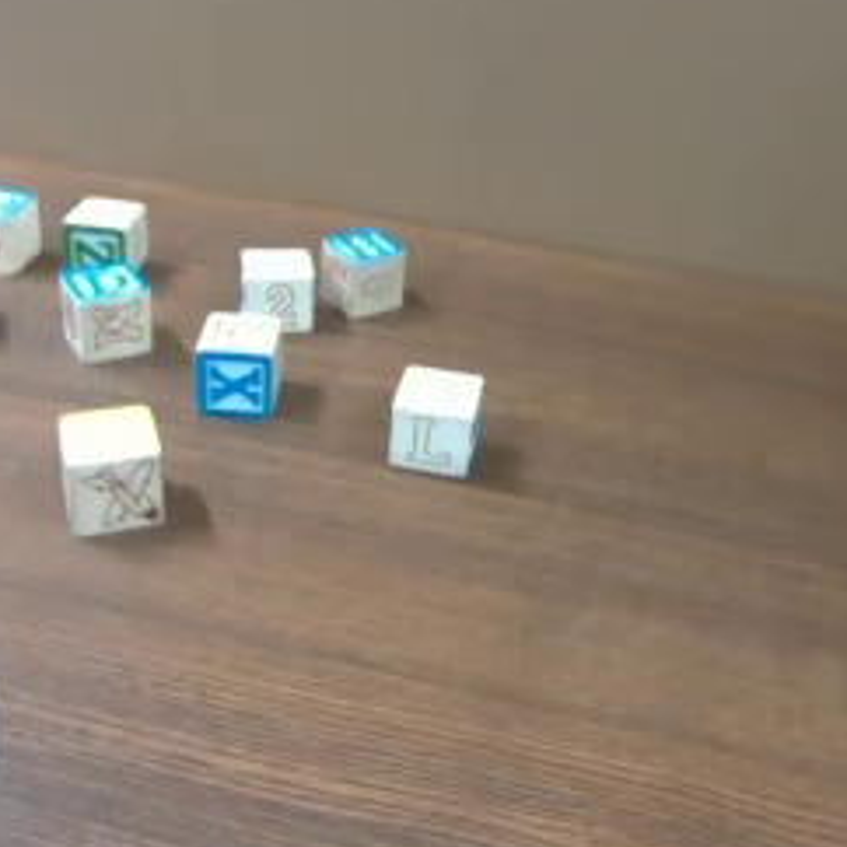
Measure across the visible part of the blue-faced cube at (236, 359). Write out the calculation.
Real size ~ 4.0 cm
Edge pixels: (233, 414), (239, 313)
Size in pixels = sqrt((239 - 233)**2 + (414 - 313)**2) = 101 px
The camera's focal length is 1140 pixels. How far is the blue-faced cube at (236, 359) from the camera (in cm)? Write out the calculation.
Depth = focal length * real size / size in pixels = 1140 * 4.0 / 101 = 45.1 cm
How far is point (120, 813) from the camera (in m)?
0.285
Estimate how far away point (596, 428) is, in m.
0.472
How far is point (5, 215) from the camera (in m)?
0.526
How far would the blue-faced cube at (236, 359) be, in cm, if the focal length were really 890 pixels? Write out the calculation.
Depth = focal length * real size / size in pixels = 890 * 4.0 / 101 = 35.2 cm
